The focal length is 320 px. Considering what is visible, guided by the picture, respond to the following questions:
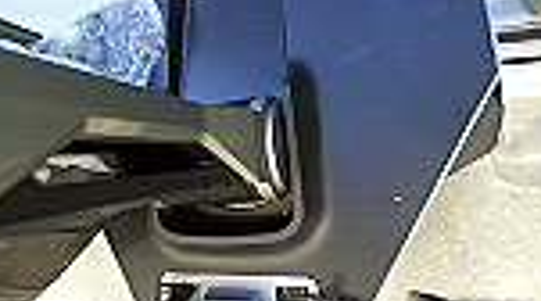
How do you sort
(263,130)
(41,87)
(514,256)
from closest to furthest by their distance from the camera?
(41,87)
(263,130)
(514,256)

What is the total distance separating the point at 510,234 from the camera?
0.59m

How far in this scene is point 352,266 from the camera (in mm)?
365

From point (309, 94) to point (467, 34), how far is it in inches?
7.13

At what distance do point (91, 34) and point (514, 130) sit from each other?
722 mm

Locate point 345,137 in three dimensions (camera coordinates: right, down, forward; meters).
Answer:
(0.088, -0.015, 0.381)

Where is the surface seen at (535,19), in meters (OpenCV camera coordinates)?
(0.426, -0.211, 0.533)

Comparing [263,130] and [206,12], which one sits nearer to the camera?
[263,130]

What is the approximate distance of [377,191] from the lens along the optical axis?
0.37m

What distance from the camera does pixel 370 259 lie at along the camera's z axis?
36.0cm

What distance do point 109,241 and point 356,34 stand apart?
1.472 feet

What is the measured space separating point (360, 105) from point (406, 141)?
65mm

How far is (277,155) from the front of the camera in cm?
35.0

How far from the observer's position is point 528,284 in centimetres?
57.5

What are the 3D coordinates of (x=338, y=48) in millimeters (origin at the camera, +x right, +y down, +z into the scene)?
(83, -125, 398)

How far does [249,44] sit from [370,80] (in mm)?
179

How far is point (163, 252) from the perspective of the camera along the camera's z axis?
1.499ft

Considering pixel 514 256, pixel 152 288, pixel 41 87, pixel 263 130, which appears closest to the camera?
pixel 41 87

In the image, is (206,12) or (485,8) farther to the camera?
(206,12)

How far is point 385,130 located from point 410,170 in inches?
2.01

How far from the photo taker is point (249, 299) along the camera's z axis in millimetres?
393

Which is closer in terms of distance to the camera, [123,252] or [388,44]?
[388,44]

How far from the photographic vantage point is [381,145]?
371mm
